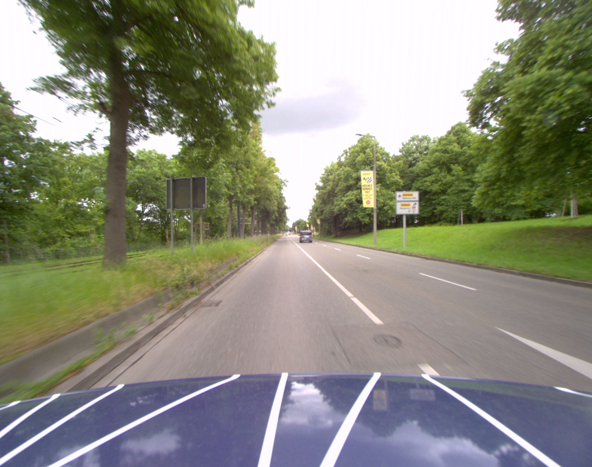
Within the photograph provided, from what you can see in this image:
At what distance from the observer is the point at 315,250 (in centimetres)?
2164

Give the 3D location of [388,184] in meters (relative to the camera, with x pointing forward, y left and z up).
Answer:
(46.16, -15.19, 8.15)

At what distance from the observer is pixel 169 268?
8331mm

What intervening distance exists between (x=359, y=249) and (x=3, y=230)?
2510 centimetres

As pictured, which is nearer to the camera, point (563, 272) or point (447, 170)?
point (563, 272)

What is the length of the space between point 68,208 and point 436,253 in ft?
111

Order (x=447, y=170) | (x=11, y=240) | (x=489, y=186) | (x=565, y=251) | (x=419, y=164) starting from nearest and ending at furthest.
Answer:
(x=565, y=251) < (x=489, y=186) < (x=11, y=240) < (x=447, y=170) < (x=419, y=164)

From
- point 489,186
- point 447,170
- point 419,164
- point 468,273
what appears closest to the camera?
point 468,273

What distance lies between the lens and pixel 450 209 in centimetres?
4688

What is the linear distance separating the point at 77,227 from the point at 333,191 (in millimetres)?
40566

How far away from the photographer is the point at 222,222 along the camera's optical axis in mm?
73760

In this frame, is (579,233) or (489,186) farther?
(489,186)

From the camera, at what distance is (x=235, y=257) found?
13.5 metres

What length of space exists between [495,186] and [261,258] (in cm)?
1496

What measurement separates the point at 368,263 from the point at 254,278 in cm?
565

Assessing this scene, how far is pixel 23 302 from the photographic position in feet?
10.6

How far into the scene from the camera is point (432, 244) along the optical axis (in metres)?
20.2

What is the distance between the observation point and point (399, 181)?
1744 inches

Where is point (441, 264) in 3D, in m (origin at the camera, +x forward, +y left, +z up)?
(12.65, -6.57, -1.43)

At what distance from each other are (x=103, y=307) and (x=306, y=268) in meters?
8.35

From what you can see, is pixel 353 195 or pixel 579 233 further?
pixel 353 195

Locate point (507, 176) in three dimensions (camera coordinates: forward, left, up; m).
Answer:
(14.84, -11.08, 2.99)

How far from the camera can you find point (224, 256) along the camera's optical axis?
1176 centimetres
